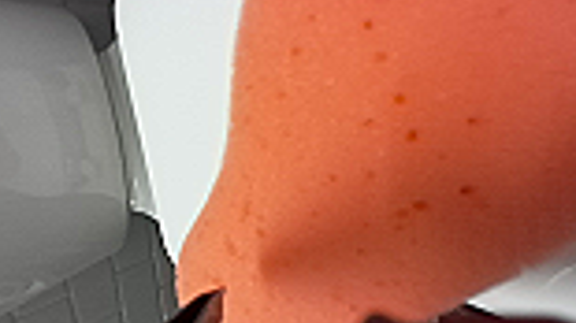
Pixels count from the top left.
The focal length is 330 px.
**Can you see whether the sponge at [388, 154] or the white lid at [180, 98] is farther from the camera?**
white lid

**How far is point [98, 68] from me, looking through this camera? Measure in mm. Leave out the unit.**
371

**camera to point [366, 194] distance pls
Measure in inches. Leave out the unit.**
3.6

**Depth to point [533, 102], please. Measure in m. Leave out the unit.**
0.067

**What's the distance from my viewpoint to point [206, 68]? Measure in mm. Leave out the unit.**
254

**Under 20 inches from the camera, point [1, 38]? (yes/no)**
Yes

